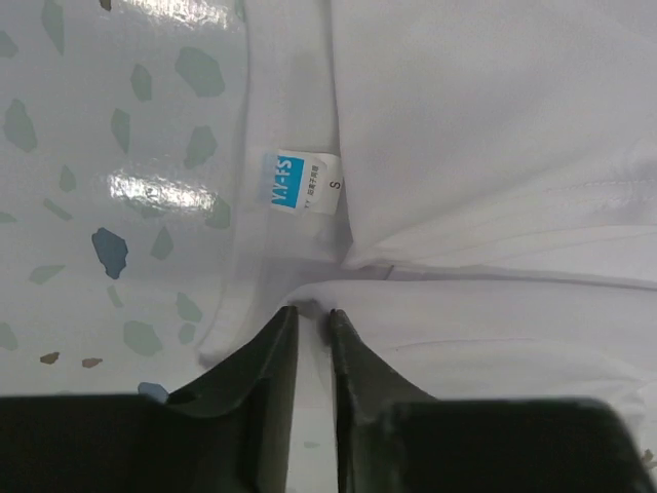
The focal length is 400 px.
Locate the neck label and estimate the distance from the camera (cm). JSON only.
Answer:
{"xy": [300, 184], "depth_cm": 15.8}

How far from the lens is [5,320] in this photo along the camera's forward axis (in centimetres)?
16.4

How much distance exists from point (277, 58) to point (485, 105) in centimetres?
7.9

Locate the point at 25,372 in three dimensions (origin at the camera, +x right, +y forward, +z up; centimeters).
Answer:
(-13.7, 17.4, -5.4)

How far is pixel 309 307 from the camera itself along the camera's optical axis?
179mm

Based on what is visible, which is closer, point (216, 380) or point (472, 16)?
point (216, 380)

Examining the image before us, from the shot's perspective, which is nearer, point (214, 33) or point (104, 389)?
point (214, 33)

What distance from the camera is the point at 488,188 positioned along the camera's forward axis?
0.535ft

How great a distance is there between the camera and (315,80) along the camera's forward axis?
5.66 inches

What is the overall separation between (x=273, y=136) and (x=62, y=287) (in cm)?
10.6

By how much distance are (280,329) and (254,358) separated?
2.3 cm

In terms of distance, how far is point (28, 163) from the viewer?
14.1cm

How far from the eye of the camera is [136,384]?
0.607ft

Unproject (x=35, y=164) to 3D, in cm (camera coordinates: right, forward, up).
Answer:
(-10.7, 14.2, 3.0)

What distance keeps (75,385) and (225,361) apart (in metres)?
0.132

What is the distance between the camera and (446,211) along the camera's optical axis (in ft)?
0.541

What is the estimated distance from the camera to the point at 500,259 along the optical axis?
18.0cm
